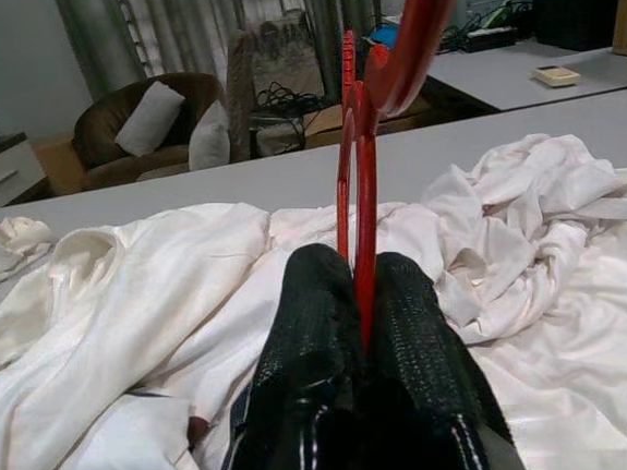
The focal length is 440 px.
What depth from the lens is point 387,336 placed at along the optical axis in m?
0.069

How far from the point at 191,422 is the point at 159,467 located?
0.099ft

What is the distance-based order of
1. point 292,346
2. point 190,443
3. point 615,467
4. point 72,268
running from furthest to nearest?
point 72,268
point 190,443
point 615,467
point 292,346

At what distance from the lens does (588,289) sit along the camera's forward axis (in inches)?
12.04

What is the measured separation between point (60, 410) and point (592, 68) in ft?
3.305

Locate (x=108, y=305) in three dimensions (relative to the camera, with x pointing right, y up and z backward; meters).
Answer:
(-0.140, -0.049, -0.304)

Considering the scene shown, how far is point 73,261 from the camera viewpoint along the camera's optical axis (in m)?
0.382

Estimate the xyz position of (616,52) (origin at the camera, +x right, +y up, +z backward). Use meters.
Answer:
(0.622, 0.374, -0.895)

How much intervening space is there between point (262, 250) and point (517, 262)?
0.201 m

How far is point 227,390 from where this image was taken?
26.7cm

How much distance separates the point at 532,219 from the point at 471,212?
4.8 cm

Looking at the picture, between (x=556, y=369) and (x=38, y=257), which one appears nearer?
(x=556, y=369)

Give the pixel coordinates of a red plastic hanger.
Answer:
(363, 185)

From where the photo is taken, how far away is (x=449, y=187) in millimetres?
438

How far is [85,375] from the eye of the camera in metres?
0.268

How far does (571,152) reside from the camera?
0.477m

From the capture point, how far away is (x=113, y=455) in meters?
0.232

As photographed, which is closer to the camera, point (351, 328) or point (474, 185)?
point (351, 328)
